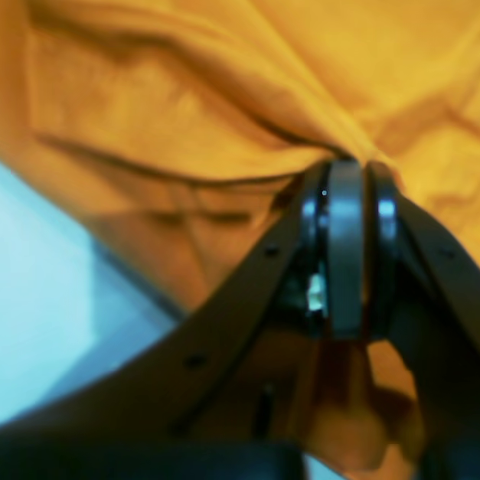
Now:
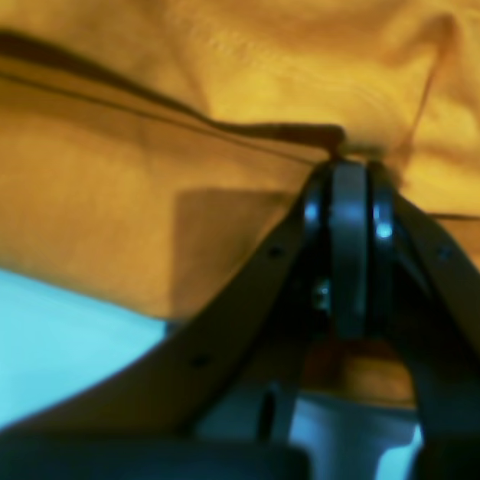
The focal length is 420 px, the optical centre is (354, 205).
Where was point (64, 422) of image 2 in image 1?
on the gripper
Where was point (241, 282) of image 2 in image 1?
on the gripper
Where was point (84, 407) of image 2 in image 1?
on the gripper
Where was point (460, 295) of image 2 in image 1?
on the gripper
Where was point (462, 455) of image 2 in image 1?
on the gripper
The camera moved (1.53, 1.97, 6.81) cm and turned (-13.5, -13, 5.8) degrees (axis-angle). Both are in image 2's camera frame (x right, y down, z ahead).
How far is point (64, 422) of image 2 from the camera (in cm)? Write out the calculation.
Match in image 1: it moves with the camera, so can't triangulate
Depth by eye ≈ 4.5 cm
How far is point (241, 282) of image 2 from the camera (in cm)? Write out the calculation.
Match in image 1: it moves with the camera, so can't triangulate
Depth by eye ≈ 7.5 cm
